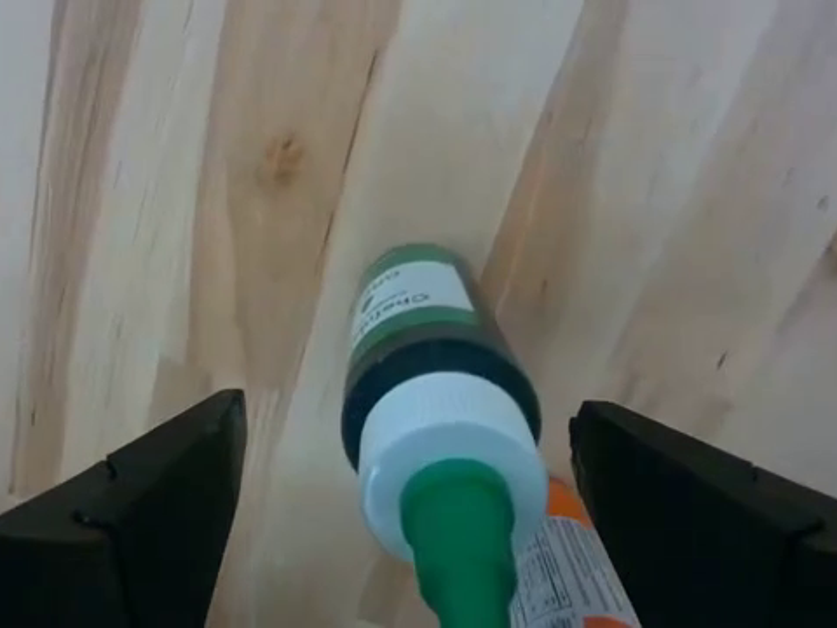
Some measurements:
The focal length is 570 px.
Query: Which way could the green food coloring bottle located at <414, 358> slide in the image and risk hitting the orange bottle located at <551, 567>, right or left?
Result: Right
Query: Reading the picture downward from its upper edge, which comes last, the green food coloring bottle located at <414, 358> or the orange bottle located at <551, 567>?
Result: The orange bottle
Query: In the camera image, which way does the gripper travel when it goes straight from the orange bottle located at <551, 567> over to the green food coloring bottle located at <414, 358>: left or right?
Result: Left
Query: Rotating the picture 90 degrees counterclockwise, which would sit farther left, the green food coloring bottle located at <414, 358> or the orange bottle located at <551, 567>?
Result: The green food coloring bottle
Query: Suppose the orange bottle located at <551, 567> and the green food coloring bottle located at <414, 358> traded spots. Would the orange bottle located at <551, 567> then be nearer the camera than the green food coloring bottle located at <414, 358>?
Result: Yes
